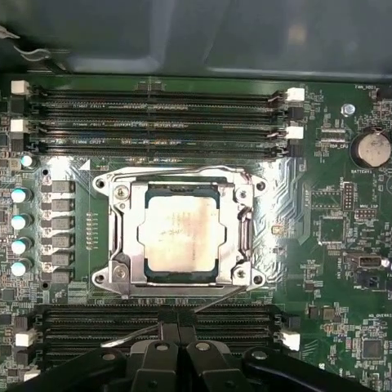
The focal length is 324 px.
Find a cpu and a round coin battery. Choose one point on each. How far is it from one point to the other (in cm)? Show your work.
Cpu: at (181, 237), depth ~ 18.5 cm
Round coin battery: at (369, 148), depth ~ 18.9 cm
Gap in the image plane ~ 12.3 cm
Depth gap = 18.9 - 18.5 = 0.4 cm
Total distance = sqrt(gap in the image plane**2 + depth gap**2) = sqrt(12.3**2 + 0.4**2) = 12.3 cm
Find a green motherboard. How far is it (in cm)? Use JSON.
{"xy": [321, 212], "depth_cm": 19.6}
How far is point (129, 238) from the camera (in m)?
0.186
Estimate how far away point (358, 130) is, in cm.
19.5
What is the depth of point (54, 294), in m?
0.192
